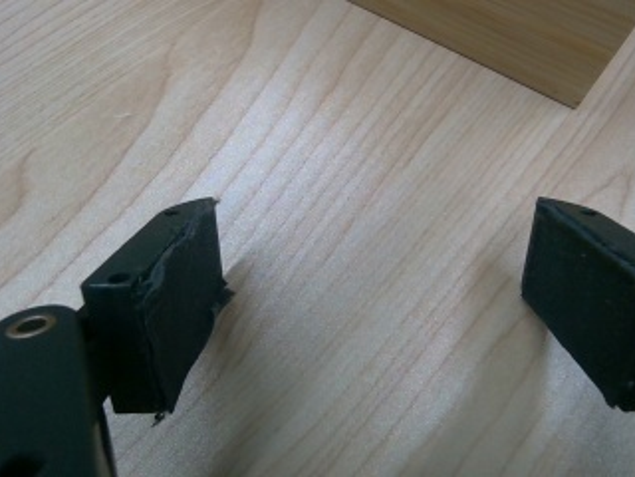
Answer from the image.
| which farther the box located at (520,40) vs the spot at pixel (171,434) | The box located at (520,40) |
| which farther the spot at pixel (42,52) vs the spot at pixel (612,279) | The spot at pixel (42,52) |
| which farther the spot at pixel (481,257) vs the spot at pixel (391,108) | The spot at pixel (391,108) |
